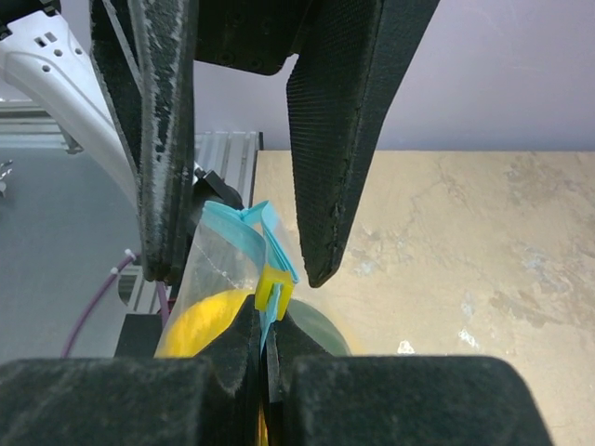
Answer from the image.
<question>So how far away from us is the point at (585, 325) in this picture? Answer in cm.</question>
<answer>The depth is 46.0 centimetres.</answer>
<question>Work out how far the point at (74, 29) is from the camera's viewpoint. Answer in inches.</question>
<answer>Close to 22.8 inches.</answer>
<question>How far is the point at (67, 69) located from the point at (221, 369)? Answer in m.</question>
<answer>About 0.351 metres.</answer>
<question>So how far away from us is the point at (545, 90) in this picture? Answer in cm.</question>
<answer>Maybe 62.3 centimetres.</answer>
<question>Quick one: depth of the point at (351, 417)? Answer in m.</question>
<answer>Somewhere near 0.032 metres.</answer>
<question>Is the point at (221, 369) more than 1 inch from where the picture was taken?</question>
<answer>yep</answer>
